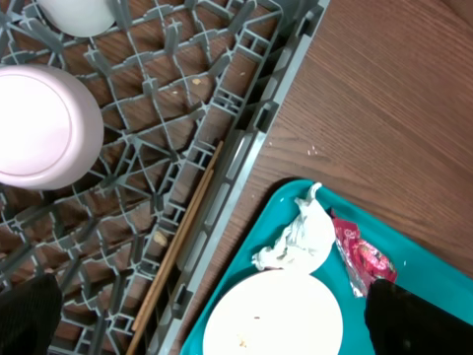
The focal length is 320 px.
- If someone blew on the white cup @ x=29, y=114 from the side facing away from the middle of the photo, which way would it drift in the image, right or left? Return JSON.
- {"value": "right"}
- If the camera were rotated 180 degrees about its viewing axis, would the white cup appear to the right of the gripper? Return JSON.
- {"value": "yes"}
